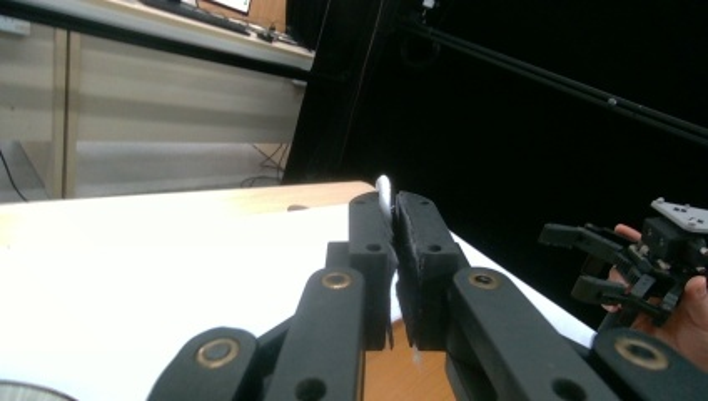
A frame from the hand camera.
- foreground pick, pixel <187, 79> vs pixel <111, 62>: pixel <111, 62>
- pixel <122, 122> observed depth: 4.4 feet
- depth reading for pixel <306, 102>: 4.6 feet
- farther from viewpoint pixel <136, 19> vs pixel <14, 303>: pixel <136, 19>
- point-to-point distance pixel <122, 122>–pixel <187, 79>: 0.9 feet
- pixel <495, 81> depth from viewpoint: 3.9 feet
